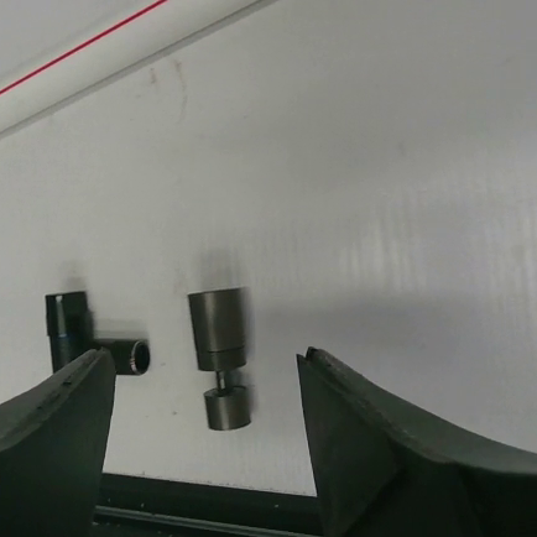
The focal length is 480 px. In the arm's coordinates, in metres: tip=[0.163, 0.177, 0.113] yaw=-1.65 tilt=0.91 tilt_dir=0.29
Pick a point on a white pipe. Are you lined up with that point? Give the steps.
White pipe: pixel (161, 24)
Going straight down, the gripper lands at: (296, 327)
Offset right in the image ≈ -0.068 m
Offset up in the image ≈ 0.157 m
Image right, in the arm's axes = (cos(yaw), sin(yaw)) = (cos(-1.65), sin(-1.65)) = (-0.079, -0.997)
Image up, in the arm's axes = (-sin(yaw), cos(yaw)) = (0.997, -0.079)
Move = offset right × image right + offset up × image up = -0.068 × (-0.079, -0.997) + 0.157 × (0.997, -0.079) = (0.162, 0.055) m
Goal = tip + move = (0.163, 0.177) + (0.162, 0.055) = (0.325, 0.232) m
Length of the move = √(0.162² + 0.055²) = 0.171 m
Lined up (within 0.02 m)? 0.171 ≥ 0.02, so no
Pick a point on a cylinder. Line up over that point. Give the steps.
Cylinder: pixel (215, 309)
Going straight down, the gripper lands at: (296, 327)
Offset right in the image ≈ -0.033 m
Offset up in the image ≈ 0.009 m
Image right, in the arm's axes = (cos(yaw), sin(yaw)) = (cos(-1.65), sin(-1.65)) = (-0.079, -0.997)
Image up, in the arm's axes = (-sin(yaw), cos(yaw)) = (0.997, -0.079)
Move = offset right × image right + offset up × image up = -0.033 × (-0.079, -0.997) + 0.009 × (0.997, -0.079) = (0.012, 0.032) m
Goal = tip + move = (0.163, 0.177) + (0.012, 0.032) = (0.175, 0.209) m
Length of the move = √(0.012² + 0.032²) = 0.034 m
Lined up before the move (within 0.02 m)? 0.034 ≥ 0.02, so no
